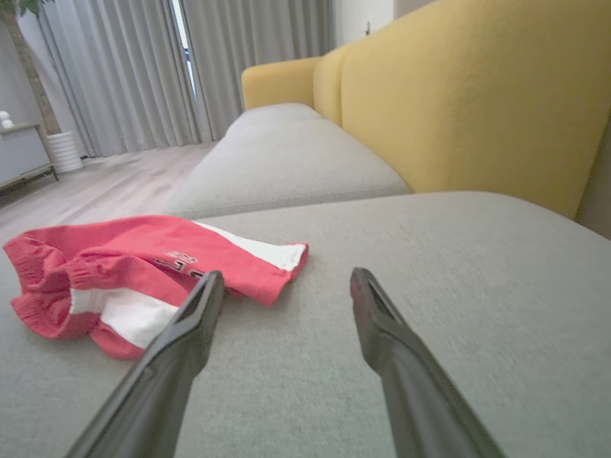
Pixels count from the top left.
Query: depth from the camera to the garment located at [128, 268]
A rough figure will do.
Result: 23 cm
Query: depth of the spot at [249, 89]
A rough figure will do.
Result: 268 cm
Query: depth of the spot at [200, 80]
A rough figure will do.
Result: 339 cm
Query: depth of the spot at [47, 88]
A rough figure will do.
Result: 303 cm
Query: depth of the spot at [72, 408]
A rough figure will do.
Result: 18 cm
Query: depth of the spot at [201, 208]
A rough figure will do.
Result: 64 cm
